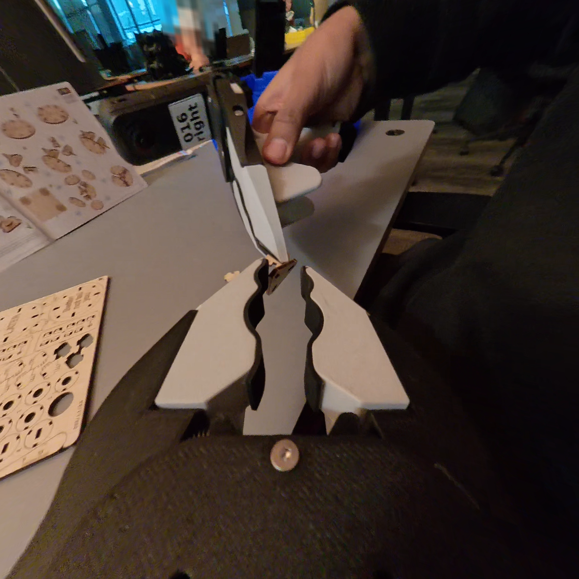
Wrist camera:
**For the log: distance between the printed booklet seen at <62, 156> and the punched wooden sheet seen at <41, 369>?**
Just about 34.5 centimeters.

**If I'm looking through this camera, how far away is the printed booklet seen at <62, 156>?**
It's 37.1 centimeters away.

**Is the punched wooden sheet seen at <41, 369> more distant from the camera than 40 centimeters? Write 1 for yes and 0 for no.**
0

